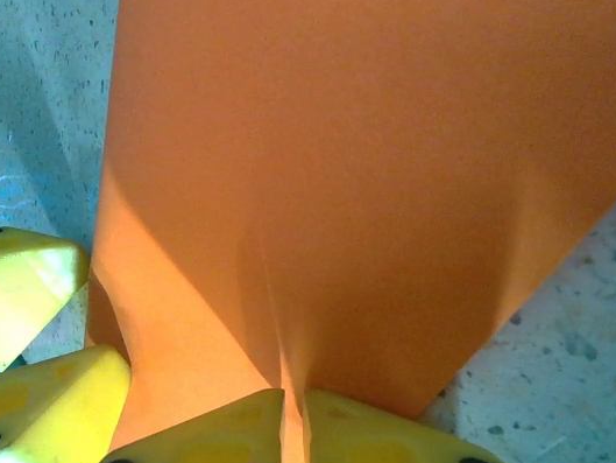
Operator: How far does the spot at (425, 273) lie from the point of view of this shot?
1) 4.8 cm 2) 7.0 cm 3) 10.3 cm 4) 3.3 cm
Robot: 2
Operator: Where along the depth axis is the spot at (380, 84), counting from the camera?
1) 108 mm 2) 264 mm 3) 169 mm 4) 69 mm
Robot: 4
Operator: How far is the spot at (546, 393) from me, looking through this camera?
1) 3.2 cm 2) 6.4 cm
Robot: 2
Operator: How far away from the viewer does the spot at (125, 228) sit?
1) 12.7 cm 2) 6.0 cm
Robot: 1
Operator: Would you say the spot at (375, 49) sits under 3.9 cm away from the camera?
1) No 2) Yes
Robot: 1
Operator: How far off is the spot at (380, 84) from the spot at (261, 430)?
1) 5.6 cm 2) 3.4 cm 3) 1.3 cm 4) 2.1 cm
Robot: 1
